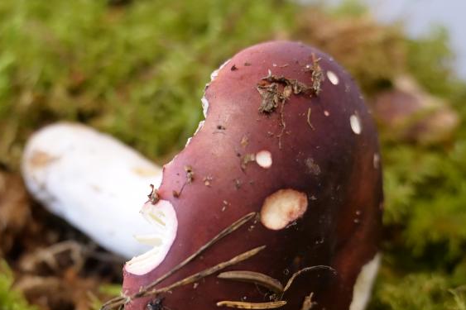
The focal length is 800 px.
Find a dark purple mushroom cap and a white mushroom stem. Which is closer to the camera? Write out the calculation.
Dark purple mushroom cap: at (299, 222), depth ≈ 13.7 cm
White mushroom stem: at (93, 185), depth ≈ 18.6 cm
Depths: 13.7 < 18.6
Answer: dark purple mushroom cap
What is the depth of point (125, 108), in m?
0.229
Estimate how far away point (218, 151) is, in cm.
13.4
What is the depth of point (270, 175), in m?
0.134
